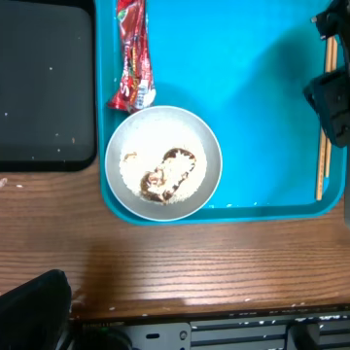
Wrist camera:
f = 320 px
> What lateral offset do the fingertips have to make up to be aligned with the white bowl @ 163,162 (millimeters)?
Left by 63 millimeters
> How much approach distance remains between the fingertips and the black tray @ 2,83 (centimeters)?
26.4 centimeters
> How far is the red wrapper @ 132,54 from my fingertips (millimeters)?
286 millimeters
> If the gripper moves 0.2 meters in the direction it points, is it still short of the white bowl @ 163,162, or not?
Yes
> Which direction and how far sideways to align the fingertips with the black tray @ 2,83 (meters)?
Left by 0.229 meters
